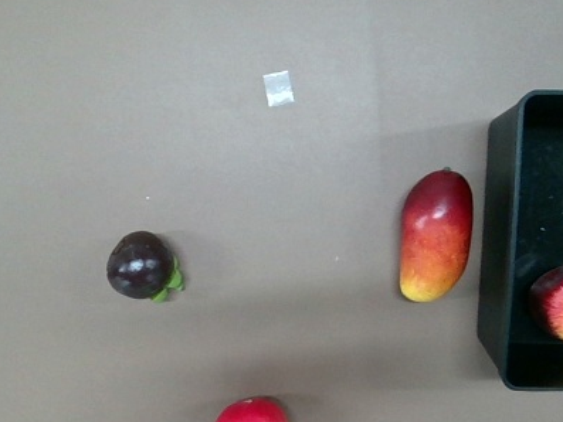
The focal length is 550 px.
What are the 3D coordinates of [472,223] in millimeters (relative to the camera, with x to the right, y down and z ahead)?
(171, 11, 487)

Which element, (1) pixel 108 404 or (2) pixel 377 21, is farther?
(1) pixel 108 404

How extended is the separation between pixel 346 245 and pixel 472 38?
0.223m

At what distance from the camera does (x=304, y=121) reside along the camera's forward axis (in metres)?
0.526

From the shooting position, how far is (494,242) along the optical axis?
483 millimetres

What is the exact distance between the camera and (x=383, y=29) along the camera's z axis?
1.699ft

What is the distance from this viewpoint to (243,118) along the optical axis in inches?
20.80

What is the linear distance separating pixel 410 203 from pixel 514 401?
23.7cm

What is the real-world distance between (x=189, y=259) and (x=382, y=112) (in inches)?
9.15

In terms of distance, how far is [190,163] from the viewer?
533 mm

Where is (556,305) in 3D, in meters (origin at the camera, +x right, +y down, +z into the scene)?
(0.238, 0.081, 0.463)

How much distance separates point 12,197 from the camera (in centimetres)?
54.5

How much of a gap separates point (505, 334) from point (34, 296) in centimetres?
44.6

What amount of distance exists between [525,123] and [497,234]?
4.65 inches

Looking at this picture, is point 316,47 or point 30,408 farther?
point 30,408

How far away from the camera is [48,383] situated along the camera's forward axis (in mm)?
557

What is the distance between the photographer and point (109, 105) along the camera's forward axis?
534 millimetres

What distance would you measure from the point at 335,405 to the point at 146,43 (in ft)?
1.303

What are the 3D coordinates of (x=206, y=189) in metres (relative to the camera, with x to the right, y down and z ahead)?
(-0.072, -0.020, 0.534)

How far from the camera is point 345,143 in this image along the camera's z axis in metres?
0.525
